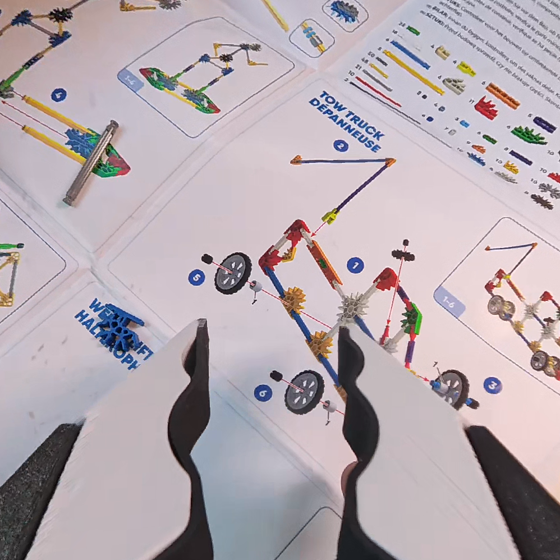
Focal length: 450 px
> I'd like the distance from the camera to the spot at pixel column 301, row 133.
22.8 centimetres
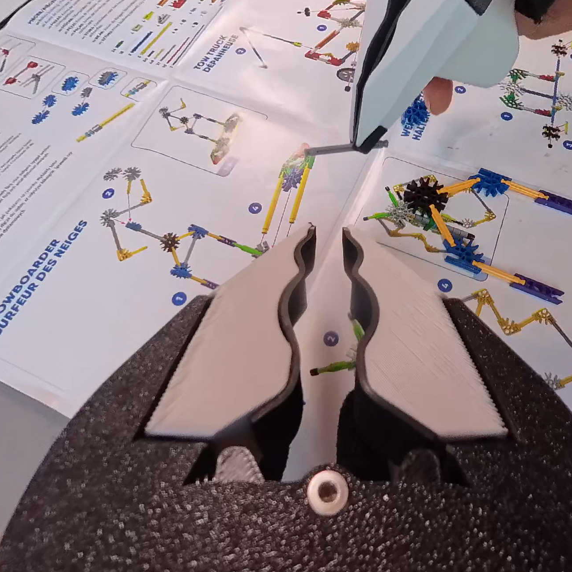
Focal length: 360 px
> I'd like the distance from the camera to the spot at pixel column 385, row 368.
7.5 centimetres
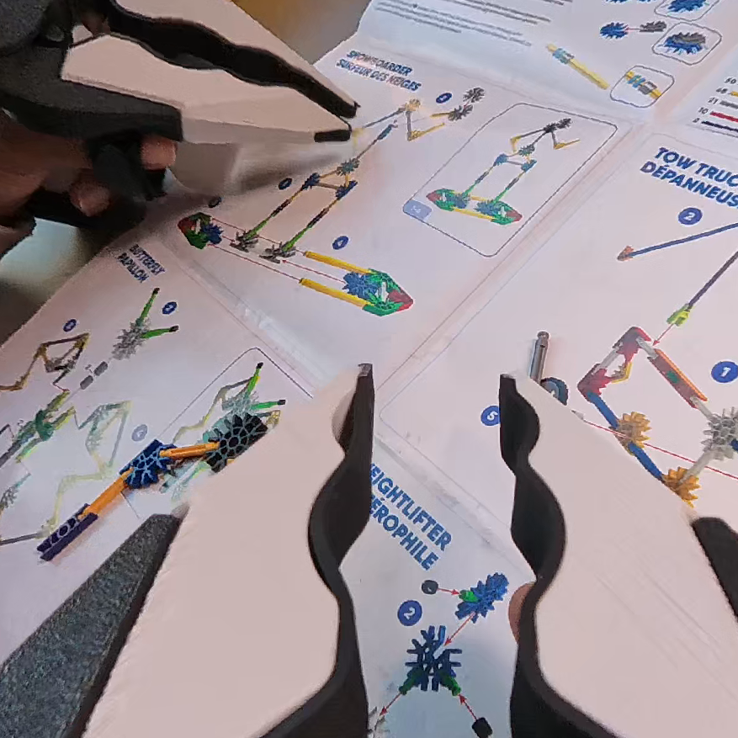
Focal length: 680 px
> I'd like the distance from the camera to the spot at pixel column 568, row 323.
20.5 centimetres
